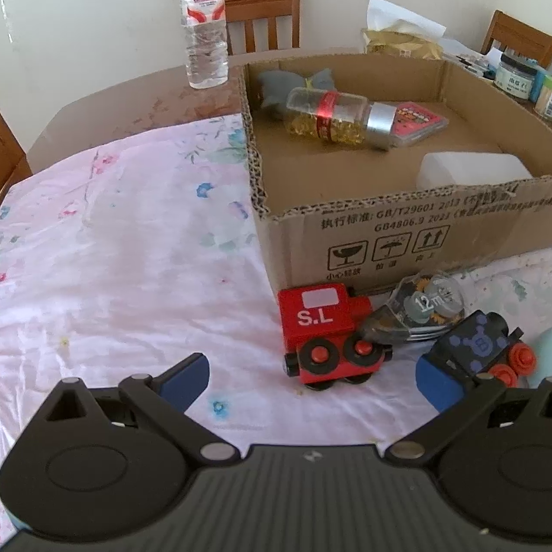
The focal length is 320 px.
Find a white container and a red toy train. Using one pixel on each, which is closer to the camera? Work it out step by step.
White container: pixel (442, 168), depth ≈ 18.6 cm
Red toy train: pixel (324, 345), depth ≈ 14.7 cm
Comparison: 14.7 < 18.6
Closer to the camera: red toy train
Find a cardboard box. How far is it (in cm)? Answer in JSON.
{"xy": [338, 213], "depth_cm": 13.1}
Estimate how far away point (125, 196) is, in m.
0.246
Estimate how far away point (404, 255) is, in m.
0.170
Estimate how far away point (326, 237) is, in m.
0.142
